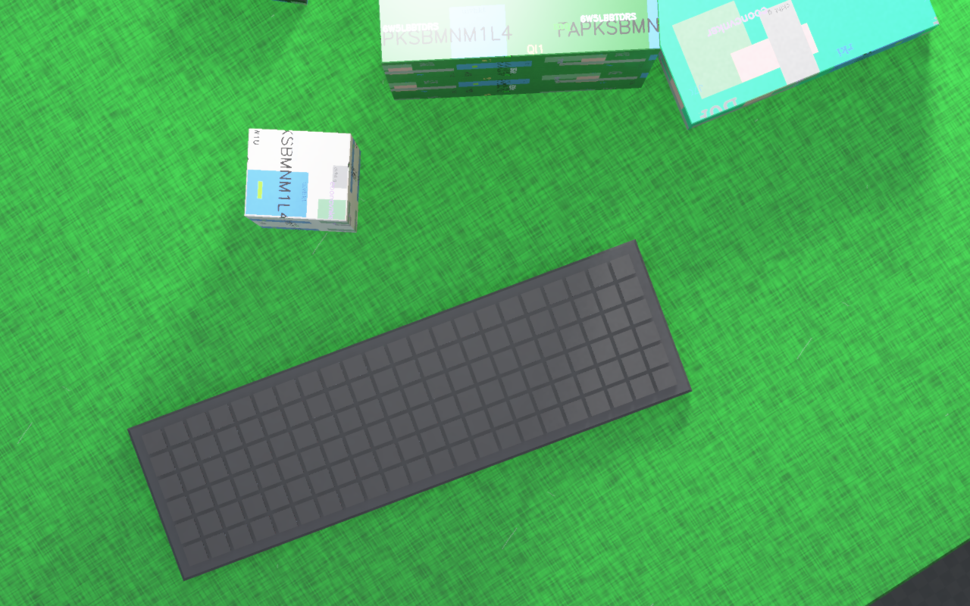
**Estimate the camera's range to pixel (340, 466). A rough figure will do.**
Looks like 9 ft.

**From the camera, how far is the box at pixel (302, 180)? A rough figure will do.**
Its depth is about 8 ft.

**the depth at the keyboard at pixel (409, 410)? A rough figure will do.**
It's about 9 ft away.

**camera to pixel (873, 1) distance pls
A rough figure will do.**
About 9 ft from the camera.

**what depth is pixel (551, 279) at
A rough figure will do.**
Looks like 9 ft.

